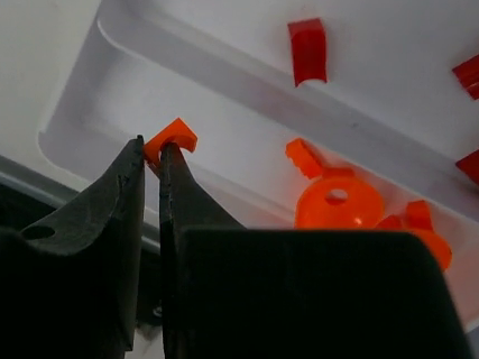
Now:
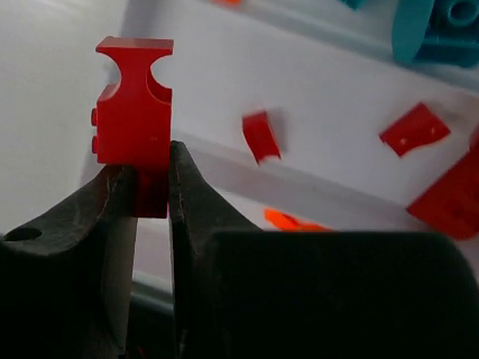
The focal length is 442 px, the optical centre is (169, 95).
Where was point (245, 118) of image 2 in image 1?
[291, 26]
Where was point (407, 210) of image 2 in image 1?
[458, 165]
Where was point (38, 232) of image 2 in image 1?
on the gripper
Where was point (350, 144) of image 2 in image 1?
[413, 76]
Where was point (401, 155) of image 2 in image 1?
[475, 97]
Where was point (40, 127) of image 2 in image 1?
[23, 5]
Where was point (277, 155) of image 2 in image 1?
[322, 79]
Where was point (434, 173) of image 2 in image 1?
out of view
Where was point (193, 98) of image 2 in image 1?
out of view
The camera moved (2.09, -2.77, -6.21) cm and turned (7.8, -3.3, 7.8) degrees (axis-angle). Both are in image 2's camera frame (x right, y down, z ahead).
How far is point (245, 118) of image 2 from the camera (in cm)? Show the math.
Match in image 1: (291, 26)
Lens distortion: small
Without the rotation = (291, 26) rotated by (-7.8, 3.3, -7.8) degrees = (310, 68)
Shift in x = 310 − 245 = 65 px
Pixels from centre = 310 − 169 = 141 px
Depth = (focal length × move right − pixels from centre × move ahead) / shift = (442 × 2.09 − 141 × (-6.21)) / 65 = (923.78 − (-875.61)) / 65 = 1799.39 / 65 = 27.7 cm
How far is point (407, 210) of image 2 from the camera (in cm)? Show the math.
Match in image 1: (458, 165)
Lens distortion: small
Without the rotation = (458, 165) rotated by (-7.8, 3.3, -7.8) degrees = (516, 187)
Shift in x = 516 − 407 = 109 px
Pixels from centre = 516 − 169 = 347 px
Depth = (focal length × move right − pixels from centre × move ahead) / shift = (442 × 2.09 − 347 × (-6.21)) / 109 = (923.78 − (-2154.87)) / 109 = 3078.65 / 109 = 28.2 cm
